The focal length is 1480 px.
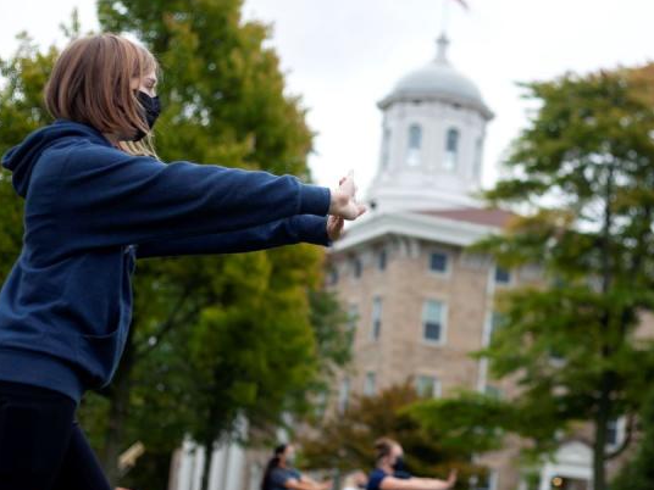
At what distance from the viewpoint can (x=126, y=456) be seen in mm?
55097

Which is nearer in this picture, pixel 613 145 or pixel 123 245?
pixel 123 245

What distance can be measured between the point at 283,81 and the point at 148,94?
21427mm

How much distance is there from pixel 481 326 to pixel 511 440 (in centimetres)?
490

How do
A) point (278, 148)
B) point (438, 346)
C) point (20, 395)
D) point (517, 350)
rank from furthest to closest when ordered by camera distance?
point (438, 346), point (517, 350), point (278, 148), point (20, 395)

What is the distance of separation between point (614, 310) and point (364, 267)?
3094cm

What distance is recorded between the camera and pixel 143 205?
143 inches

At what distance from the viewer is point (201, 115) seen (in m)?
24.0

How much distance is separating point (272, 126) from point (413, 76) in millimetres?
49344

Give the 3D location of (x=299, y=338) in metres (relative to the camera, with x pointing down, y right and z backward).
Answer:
(1.59, -0.47, -25.20)

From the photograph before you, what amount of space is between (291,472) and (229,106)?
876cm

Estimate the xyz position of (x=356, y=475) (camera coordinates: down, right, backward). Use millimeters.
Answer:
(3136, 406, -20111)

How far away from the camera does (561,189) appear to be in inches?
1434

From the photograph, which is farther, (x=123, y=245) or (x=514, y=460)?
(x=514, y=460)

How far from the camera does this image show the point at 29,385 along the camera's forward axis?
3356 millimetres

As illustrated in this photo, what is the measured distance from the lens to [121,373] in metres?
23.9

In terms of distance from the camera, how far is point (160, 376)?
3275 centimetres

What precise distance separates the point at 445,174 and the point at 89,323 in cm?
6778

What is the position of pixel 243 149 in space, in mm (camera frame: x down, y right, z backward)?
(-1455, -1269, -22529)

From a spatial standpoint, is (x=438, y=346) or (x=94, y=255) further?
(x=438, y=346)

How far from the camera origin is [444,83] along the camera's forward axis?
7258 cm

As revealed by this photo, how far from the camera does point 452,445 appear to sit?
120 feet

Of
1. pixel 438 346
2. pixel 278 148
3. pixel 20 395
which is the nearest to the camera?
pixel 20 395
